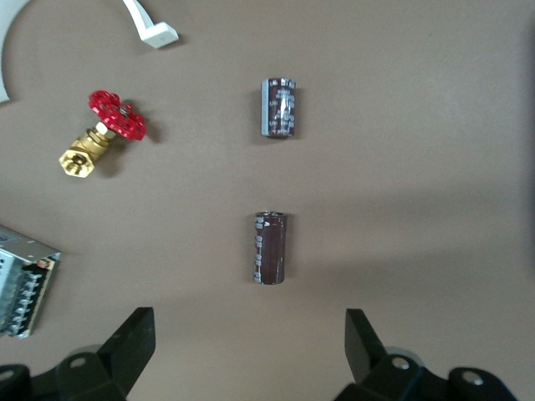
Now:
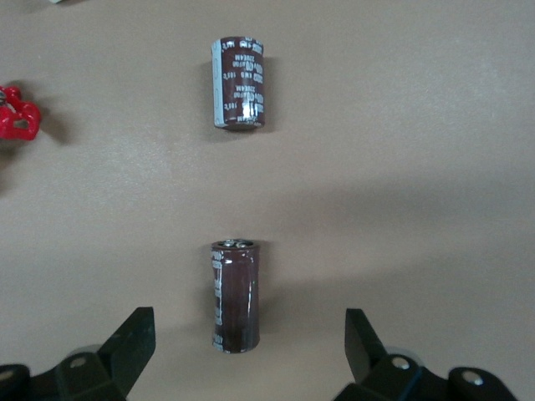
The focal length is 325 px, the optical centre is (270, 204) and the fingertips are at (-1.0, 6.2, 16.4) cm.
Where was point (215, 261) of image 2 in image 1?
[258, 224]
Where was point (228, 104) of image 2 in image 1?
[271, 122]
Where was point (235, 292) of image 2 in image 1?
[270, 244]
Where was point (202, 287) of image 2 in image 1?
[246, 243]
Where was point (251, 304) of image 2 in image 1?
[280, 253]
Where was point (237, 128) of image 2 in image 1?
[276, 136]
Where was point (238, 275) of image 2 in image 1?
[273, 233]
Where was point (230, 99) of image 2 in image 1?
[273, 119]
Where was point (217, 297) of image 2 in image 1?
[258, 247]
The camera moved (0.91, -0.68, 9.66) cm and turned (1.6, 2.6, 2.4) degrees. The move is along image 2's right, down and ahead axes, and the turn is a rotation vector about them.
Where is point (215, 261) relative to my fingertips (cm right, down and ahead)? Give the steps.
Same point in image 1: (258, 224)
Lens distortion: small
Corrected for the turn = (258, 224) rotated by (-1.6, -2.6, -2.4) degrees = (244, 234)
Disparity in x = 244 - 215 = 29 px
Pixels from centre = 244 - 270 = -26 px
Depth = (focal length × move right - pixels from centre × move ahead) / disparity = (325 × 0.91 - (-26) × 9.66) / 29 = (295.75 - (-251.16)) / 29 = 546.91 / 29 = 18.9 cm
Right of the camera = (x - centre x) × depth / focal length = (215 - 270) × 18.9 / 325 = -3.2 cm
Down from the camera = (y - centre y) × depth / focal length = (261 - 204) × 18.9 / 325 = 3.3 cm
From the fingertips = (right, down, depth) - fingertips = (-3.2, 3.3, 18.9) - (-1.0, 6.2, 16.4) = (-2.2, -2.9, 2.5) cm
Would closing now pinch that exact spot? no
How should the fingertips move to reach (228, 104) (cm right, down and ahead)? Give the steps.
Same point in image 1: (271, 122)
Lens distortion: small
Corrected for the turn = (271, 122) rotated by (-1.6, -2.6, -2.4) degrees = (253, 132)
Disparity in y = 132 - 104 = 28 px
Pixels from centre = 132 - 204 = -72 px
Depth = (focal length × move down - pixels from centre × move ahead) / disparity = (325 × (-0.68) - (-72) × 9.66) / 28 = (-221 - (-695.52)) / 28 = 474.52 / 28 = 16.9 cm
Right of the camera = (x - centre x) × depth / focal length = (228 - 270) × 16.9 / 325 = -2.2 cm
Down from the camera = (y - centre y) × depth / focal length = (104 - 204) × 16.9 / 325 = -5.2 cm
From the fingertips = (right, down, depth) - fingertips = (-2.2, -5.2, 16.9) - (-1.0, 6.2, 16.4) = (-1.2, -11.4, 0.5) cm
Would closing now pinch that exact spot? no
